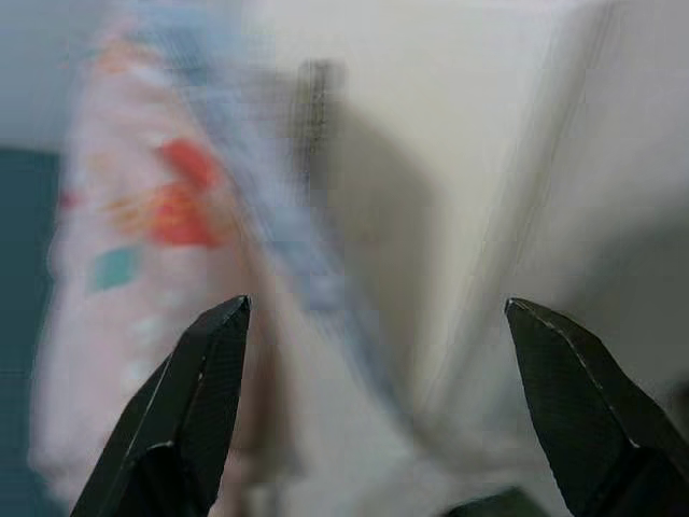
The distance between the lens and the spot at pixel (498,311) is 10.3 cm.
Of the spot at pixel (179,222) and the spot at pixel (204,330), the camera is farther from the spot at pixel (179,222).
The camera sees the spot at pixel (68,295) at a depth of 26.1 cm.
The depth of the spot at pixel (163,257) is 28.5 cm.
